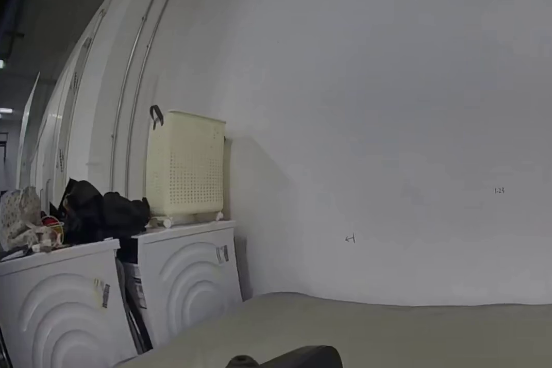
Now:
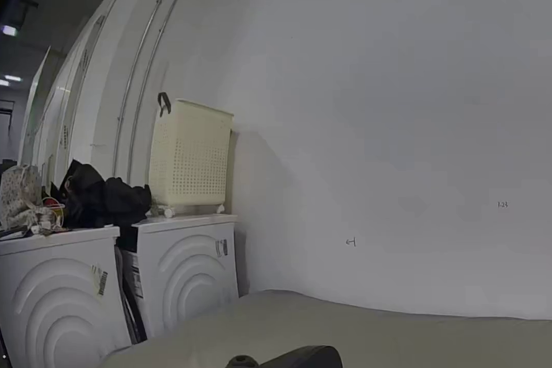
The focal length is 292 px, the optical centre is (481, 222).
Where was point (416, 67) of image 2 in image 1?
[404, 60]
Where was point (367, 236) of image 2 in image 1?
[366, 232]
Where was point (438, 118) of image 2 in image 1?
[429, 108]
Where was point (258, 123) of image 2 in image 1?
[251, 128]
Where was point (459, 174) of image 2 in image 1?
[454, 163]
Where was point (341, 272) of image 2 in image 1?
[342, 270]
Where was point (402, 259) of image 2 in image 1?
[403, 252]
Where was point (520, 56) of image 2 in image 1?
[507, 42]
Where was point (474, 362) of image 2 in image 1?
[479, 349]
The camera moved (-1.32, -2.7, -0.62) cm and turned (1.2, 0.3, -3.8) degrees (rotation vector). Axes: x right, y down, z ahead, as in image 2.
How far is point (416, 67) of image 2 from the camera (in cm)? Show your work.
Same point in image 1: (404, 60)
Lens distortion: too large to triangulate
Depth ~ 115.1 cm
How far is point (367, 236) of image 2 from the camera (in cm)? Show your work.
Same point in image 1: (366, 232)
Lens distortion: small
Corrected for the turn = (366, 232) rotated by (-1.2, -0.3, 3.8) degrees = (364, 230)
Shift in y = 230 - 236 = -6 px, too small to triangulate
Depth ~ 118.5 cm
